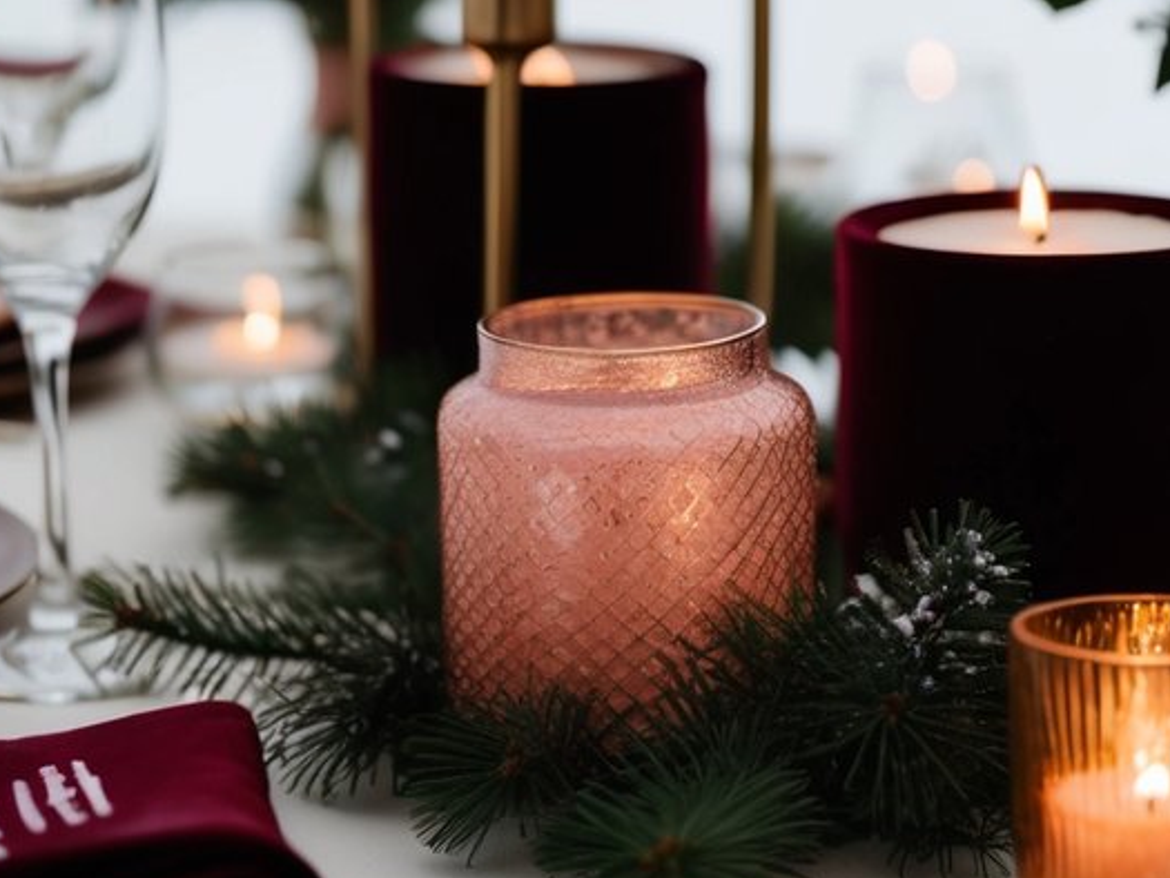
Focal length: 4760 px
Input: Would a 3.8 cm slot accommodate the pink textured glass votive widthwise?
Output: No
